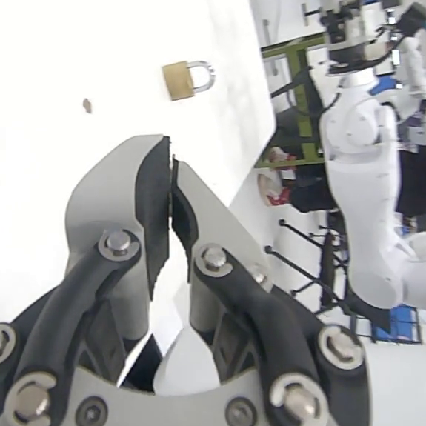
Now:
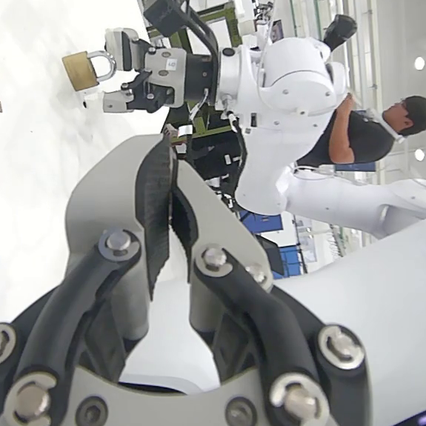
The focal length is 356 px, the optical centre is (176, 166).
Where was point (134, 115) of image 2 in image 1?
[233, 133]
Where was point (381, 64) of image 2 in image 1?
out of view
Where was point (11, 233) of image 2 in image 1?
hidden
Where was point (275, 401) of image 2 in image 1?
on the gripper
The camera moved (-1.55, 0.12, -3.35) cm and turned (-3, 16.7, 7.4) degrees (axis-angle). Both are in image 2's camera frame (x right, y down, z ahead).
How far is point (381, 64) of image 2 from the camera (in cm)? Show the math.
Match in image 1: out of view, so can't triangulate
Estimated depth ≈ 510.0 cm
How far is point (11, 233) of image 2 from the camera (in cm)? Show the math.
Match in image 1: hidden, so can't triangulate
Estimated depth ≈ 30.1 cm
